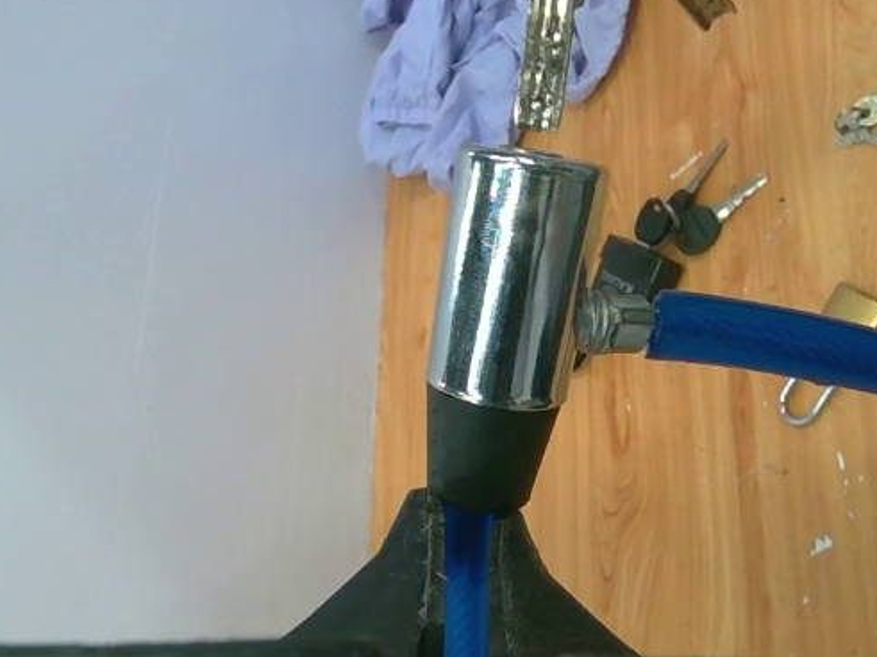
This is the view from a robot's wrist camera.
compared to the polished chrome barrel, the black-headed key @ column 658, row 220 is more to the right in this shot.
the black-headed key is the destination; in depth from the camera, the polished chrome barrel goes farther
